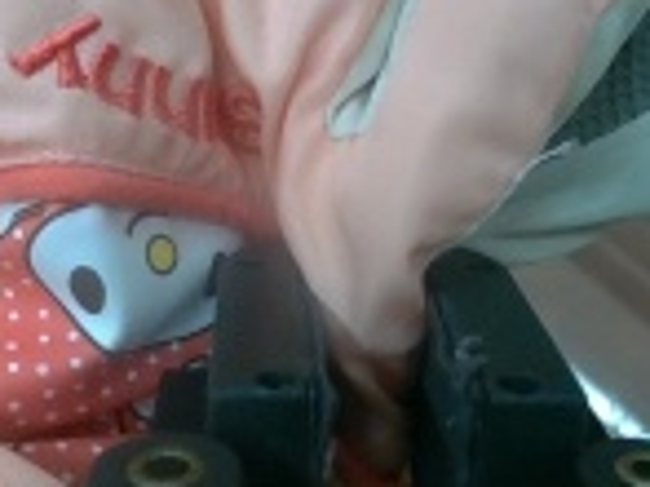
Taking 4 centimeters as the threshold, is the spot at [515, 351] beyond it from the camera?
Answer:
yes
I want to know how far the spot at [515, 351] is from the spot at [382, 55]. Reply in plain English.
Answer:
The spot at [515, 351] and the spot at [382, 55] are 2.9 centimeters apart.
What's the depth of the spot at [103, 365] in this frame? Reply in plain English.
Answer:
The spot at [103, 365] lies at roughly 8.9 centimeters from the camera.
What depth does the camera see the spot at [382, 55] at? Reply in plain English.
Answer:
The depth at the spot at [382, 55] is 9.0 centimeters.
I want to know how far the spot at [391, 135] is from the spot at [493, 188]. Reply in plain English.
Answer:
The distance of the spot at [391, 135] from the spot at [493, 188] is about 1.1 centimeters.
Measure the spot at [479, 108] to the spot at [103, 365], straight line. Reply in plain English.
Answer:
distance from the spot at [479, 108] to the spot at [103, 365] is roughly 4.2 centimeters
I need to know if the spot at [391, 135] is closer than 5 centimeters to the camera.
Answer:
no
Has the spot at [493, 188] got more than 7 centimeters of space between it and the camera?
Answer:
yes
